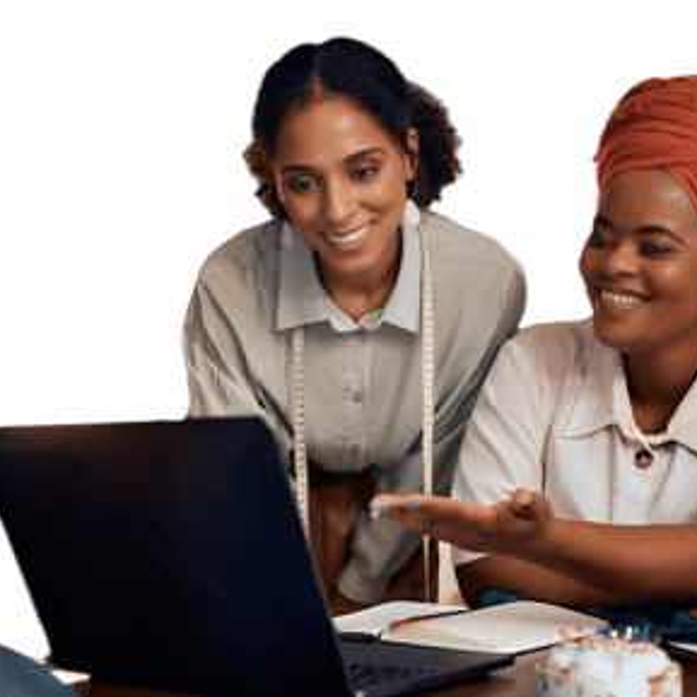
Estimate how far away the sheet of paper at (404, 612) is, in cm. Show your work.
Endpoints: (332, 622), (466, 608)
Real span ~ 22.9 cm
Span in pixels = sqrt((466 - 332)**2 + (622 - 608)**2) = 135 px
Focal length ~ 1370 px
Distance = focal length * real span / span in pixels = 1370 * 22.9 / 135 = 232.4 cm
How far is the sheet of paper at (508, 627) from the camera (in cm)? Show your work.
Endpoints: (381, 638), (608, 624)
Real span ~ 35.0 cm
Span in pixels = sqrt((608 - 381)**2 + (638 - 624)**2) = 227 px
Distance = focal length * real span / span in pixels = 1370 * 35.0 / 227 = 211.2 cm
